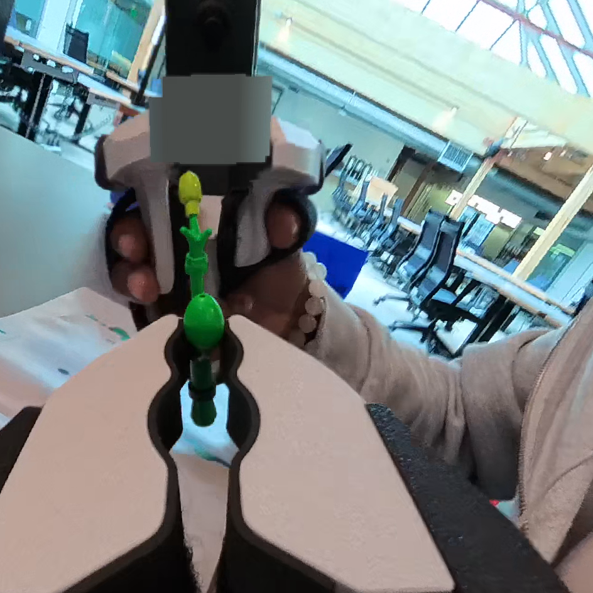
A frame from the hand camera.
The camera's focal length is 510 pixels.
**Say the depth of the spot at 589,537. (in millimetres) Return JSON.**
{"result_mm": 282}

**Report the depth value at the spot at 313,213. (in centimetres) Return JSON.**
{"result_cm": 20.4}

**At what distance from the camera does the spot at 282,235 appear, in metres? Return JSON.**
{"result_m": 0.192}

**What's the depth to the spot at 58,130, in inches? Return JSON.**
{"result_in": 175.9}

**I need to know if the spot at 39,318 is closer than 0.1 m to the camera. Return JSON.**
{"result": false}

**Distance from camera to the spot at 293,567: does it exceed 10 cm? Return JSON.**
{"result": false}

